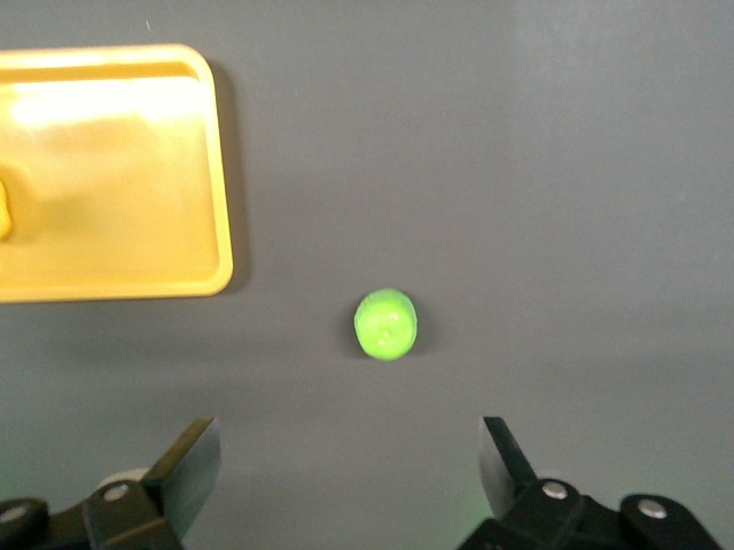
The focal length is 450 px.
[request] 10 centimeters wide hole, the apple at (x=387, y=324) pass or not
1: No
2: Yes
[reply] 2
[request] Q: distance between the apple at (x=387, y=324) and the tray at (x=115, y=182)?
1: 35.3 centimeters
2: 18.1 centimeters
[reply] 1
